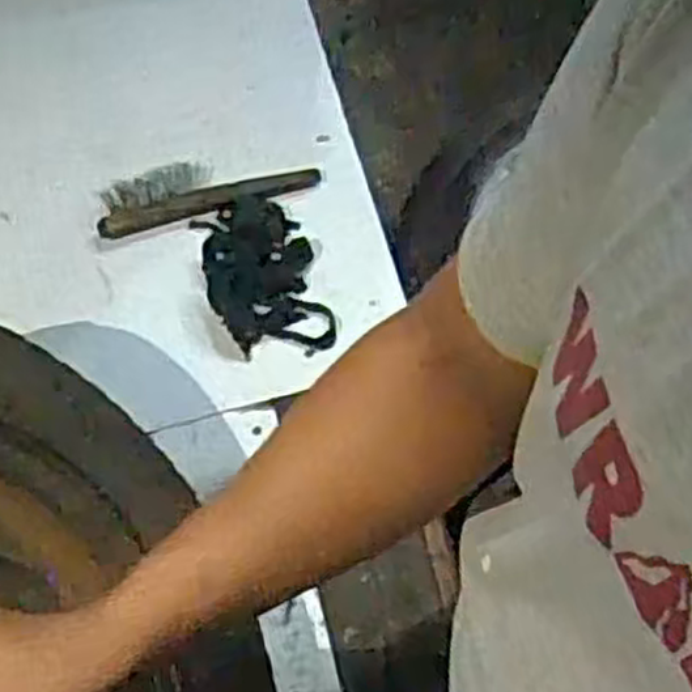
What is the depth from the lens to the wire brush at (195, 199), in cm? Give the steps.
Opposite edges: (96, 229), (320, 170)
Physical span across the line of sight ≈ 21.5 cm
Apparent span = √((320 − 96)² + (229 − 170)²) = 232 px
Focal length ≈ 1010 px
Distance from the camera = focal length × physical span ÷ apparent span = 1010 × 21.5 ÷ 232 = 93.6 cm
